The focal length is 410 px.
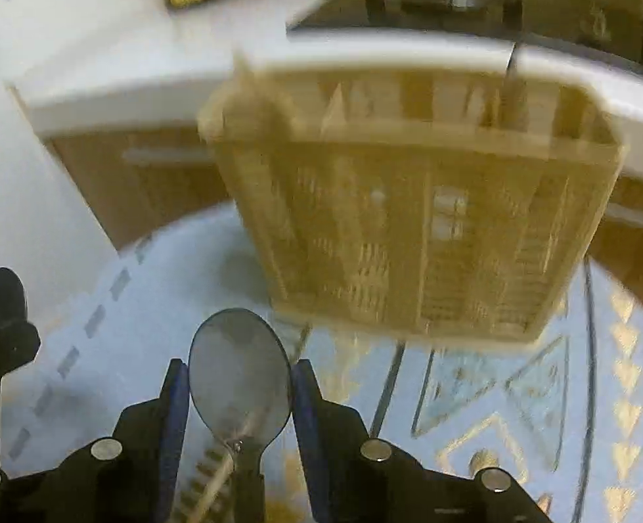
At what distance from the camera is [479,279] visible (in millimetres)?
186

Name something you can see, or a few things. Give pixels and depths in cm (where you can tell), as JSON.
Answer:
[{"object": "black spoon", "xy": [7, 293], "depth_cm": 12.5}, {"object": "beige slatted utensil caddy", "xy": [414, 217], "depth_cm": 16.8}, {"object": "pale blue cloth", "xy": [539, 441], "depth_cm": 18.8}, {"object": "silver spoon", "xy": [240, 375]}]

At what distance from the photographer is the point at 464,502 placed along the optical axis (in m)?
0.067

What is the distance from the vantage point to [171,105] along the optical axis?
0.339 metres

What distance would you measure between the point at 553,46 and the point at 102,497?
1.351ft

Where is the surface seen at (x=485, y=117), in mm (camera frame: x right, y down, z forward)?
(89, -74, 191)

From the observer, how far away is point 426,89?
0.192m

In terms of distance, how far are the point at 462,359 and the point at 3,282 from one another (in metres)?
0.242

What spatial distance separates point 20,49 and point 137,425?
0.547 metres

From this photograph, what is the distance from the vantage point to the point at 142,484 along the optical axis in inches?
2.53

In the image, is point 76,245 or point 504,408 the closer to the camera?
point 504,408

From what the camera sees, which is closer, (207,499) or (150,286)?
(207,499)

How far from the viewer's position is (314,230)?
19.5 cm

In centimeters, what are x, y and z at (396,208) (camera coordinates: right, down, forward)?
(3.2, -2.2, 16.7)

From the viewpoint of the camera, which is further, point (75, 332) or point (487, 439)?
point (75, 332)

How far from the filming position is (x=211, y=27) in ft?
1.438

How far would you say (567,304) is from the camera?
24.1 centimetres
